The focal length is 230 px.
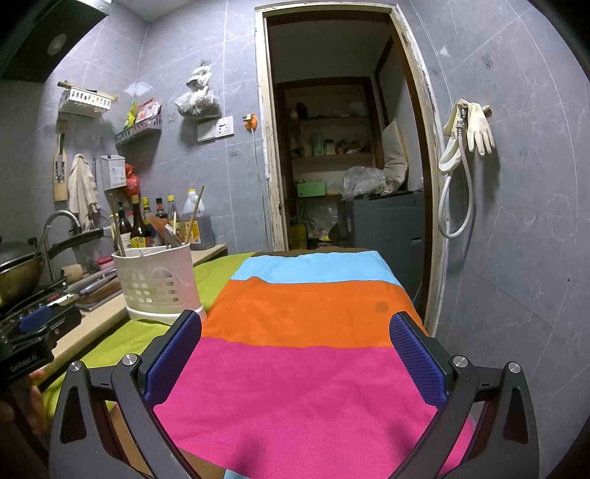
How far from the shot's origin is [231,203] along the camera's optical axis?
907 millimetres

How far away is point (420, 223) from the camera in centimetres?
119.9

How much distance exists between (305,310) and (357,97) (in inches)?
89.21

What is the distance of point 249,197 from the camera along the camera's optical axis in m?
0.90

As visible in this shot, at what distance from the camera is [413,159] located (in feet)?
4.28

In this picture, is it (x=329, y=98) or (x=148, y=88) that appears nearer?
(x=148, y=88)

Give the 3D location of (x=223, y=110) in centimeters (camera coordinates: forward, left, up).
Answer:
(81.5, 29.6, 58.3)

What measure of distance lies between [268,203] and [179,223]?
41.3 centimetres

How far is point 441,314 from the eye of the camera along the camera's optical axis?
903 mm

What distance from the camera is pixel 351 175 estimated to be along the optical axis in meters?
1.34

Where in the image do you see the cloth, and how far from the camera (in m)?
(313, 313), 0.335 m

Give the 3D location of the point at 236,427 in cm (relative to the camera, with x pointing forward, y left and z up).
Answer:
(14.3, 4.8, -15.5)

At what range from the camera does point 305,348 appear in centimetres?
25.6

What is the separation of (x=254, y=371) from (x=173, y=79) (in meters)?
1.26

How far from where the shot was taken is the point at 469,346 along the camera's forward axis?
69.4cm

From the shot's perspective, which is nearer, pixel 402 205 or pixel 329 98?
pixel 402 205

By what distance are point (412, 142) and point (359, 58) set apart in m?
1.03

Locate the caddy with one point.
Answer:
(159, 285)

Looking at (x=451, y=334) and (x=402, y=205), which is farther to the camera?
(x=402, y=205)
